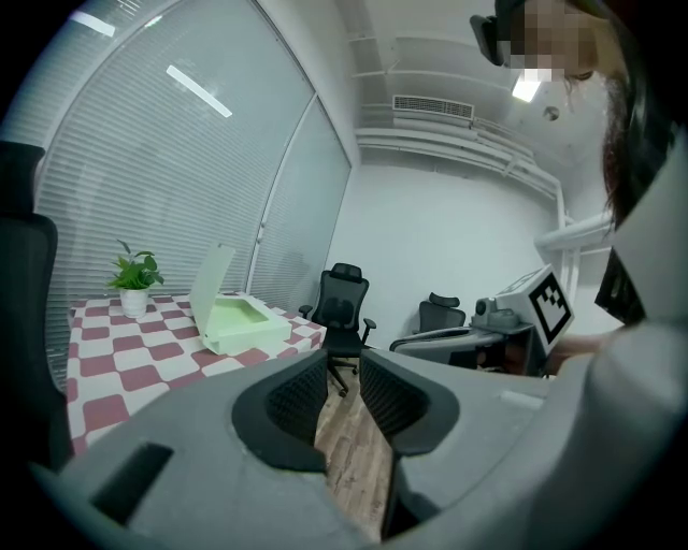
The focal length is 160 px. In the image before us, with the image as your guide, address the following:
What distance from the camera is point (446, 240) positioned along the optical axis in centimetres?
184.6

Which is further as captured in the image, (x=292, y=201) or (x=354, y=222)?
(x=354, y=222)

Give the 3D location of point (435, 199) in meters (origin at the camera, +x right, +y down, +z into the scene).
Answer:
(1.225, -0.976, 1.917)

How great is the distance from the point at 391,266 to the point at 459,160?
5.695ft

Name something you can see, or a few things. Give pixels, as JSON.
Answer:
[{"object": "small potted plant", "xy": [133, 278]}]

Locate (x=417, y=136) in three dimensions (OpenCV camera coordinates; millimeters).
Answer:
(889, -1653, 1548)

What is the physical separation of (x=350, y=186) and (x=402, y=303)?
1739 millimetres

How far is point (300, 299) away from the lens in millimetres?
1654

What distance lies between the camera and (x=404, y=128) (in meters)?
1.57

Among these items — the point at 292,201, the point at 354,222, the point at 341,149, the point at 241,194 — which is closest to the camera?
the point at 241,194

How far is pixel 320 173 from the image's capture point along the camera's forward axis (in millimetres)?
1413

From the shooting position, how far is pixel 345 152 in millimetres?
1707

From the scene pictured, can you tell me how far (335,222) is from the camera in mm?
2057

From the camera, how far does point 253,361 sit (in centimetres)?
36.1

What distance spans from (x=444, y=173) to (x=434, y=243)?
1.12m

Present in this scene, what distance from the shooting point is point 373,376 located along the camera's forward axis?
3.48 inches

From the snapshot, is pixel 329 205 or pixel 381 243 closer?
pixel 329 205

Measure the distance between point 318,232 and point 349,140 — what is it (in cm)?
128.7
